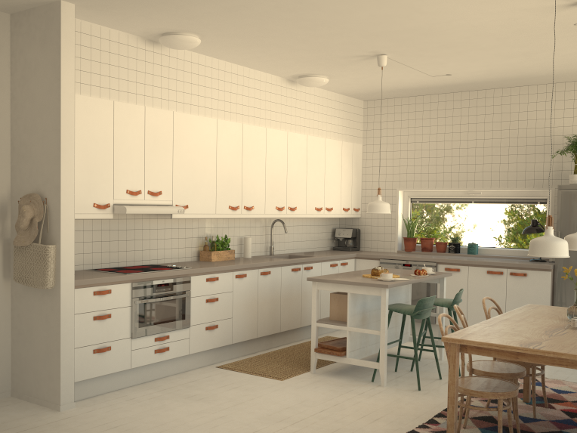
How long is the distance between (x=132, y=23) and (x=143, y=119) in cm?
81

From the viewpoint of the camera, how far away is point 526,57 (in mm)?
6319

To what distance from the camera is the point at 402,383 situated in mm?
5722

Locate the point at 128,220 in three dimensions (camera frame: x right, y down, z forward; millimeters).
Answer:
(-1442, 34, 5989)

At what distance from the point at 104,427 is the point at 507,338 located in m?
2.62

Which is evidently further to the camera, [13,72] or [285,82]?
[285,82]

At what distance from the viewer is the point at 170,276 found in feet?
18.6

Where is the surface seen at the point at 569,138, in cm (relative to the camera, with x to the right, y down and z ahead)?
(292, -81, 715)

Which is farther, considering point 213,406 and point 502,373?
point 213,406

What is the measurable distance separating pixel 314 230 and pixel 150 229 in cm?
288

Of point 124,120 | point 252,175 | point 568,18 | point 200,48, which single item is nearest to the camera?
point 568,18

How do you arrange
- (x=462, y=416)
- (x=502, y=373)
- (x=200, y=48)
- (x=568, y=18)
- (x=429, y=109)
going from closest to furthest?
(x=502, y=373) → (x=462, y=416) → (x=568, y=18) → (x=200, y=48) → (x=429, y=109)

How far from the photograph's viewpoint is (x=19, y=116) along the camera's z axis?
16.2 feet

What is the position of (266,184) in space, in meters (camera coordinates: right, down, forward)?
(-0.23, -0.35, 7.16)

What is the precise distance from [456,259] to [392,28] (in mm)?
3167

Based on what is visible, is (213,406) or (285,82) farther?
(285,82)

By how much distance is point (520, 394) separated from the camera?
543 cm

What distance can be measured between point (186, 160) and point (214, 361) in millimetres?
1898

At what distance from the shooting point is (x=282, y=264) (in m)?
7.06

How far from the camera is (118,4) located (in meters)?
4.73

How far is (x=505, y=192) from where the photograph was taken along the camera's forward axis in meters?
8.01

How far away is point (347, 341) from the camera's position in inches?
228

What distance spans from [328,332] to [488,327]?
389 centimetres
